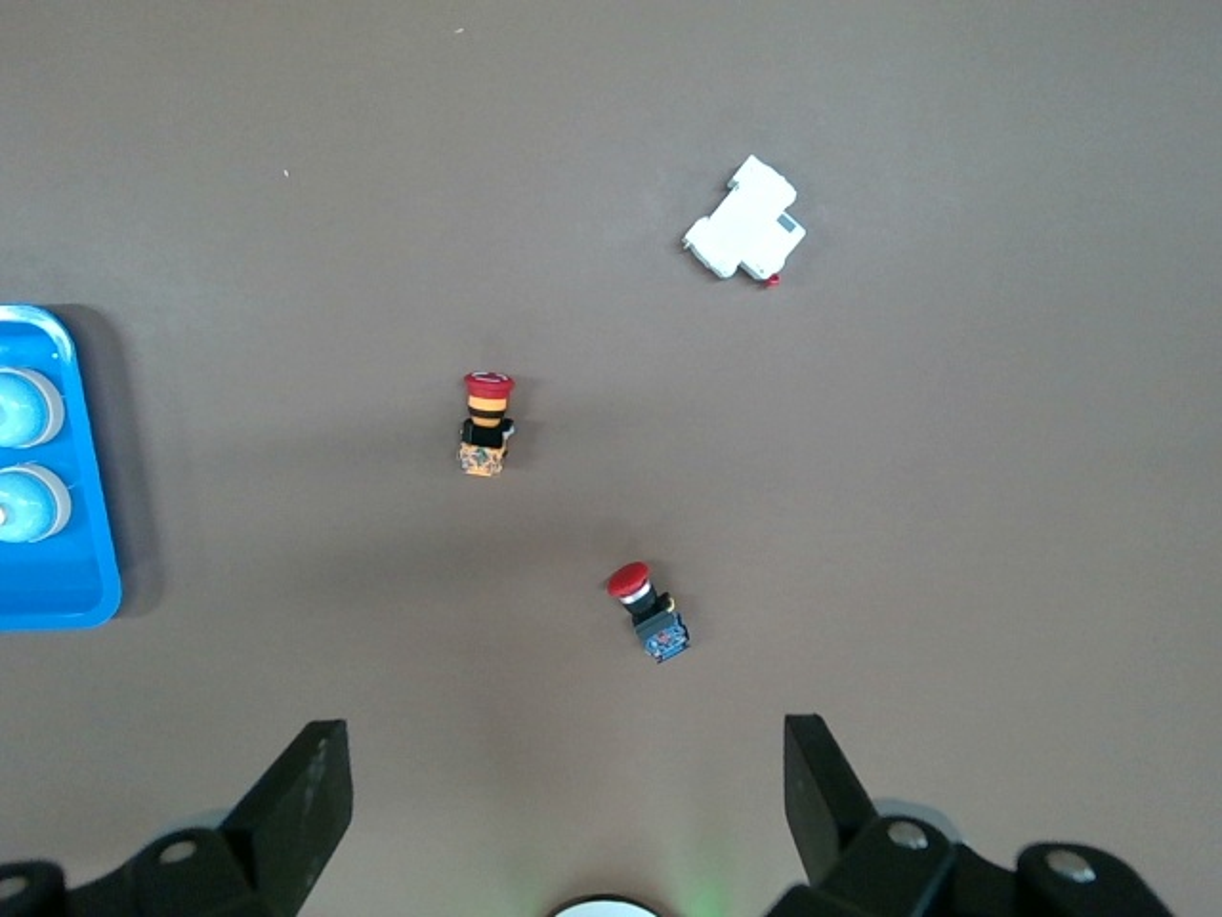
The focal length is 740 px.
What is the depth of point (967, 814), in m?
0.663
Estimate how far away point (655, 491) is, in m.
0.604
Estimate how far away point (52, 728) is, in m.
0.664
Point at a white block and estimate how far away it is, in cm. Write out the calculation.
Location: (743, 218)
Opposite edges: (716, 277), (791, 183)
Apparent size = √((791 - 716)² + (277 - 183)²) = 120 px
True size ≈ 8.3 cm
Depth = focal length · true size / apparent size = 740 · 8.3 / 120 = 51.2 cm
